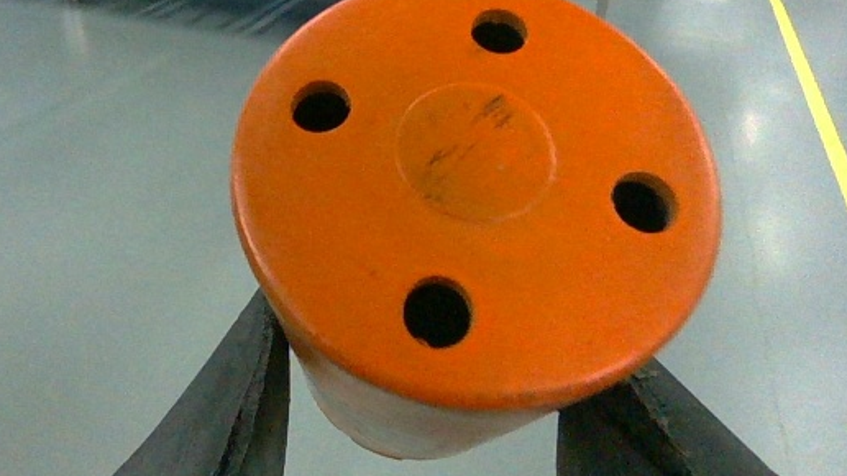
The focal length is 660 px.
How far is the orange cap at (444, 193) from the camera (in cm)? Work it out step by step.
True size ≈ 4.8 cm
Edges: (233, 193), (718, 193)
Size in pixels = 718 - 233 = 485 px
Depth = focal length × true size / size in pixels = 660 × 4.8 / 485 = 6.5 cm
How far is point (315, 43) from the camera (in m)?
0.068
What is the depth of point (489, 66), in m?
0.066
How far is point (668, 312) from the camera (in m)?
0.061
